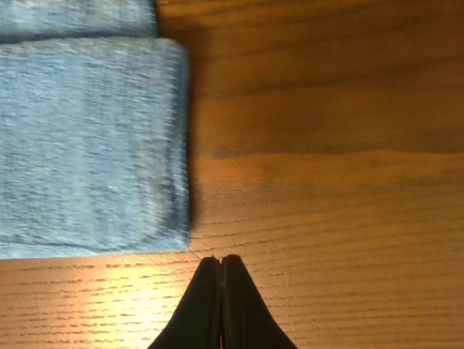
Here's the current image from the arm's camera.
Operator check: the blue cloth at (32, 103) left or right of TCP? Format: JSON
Answer: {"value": "left"}
How far is the blue cloth at (32, 103) from me, looking through this camera, in cm? Format: JSON
Answer: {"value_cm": 15.3}
wrist cam: the blue cloth at (32, 103) above or below the jaws' center line, how far
[cm] Format: JSON Count down as positive.
Answer: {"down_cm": -2.8}
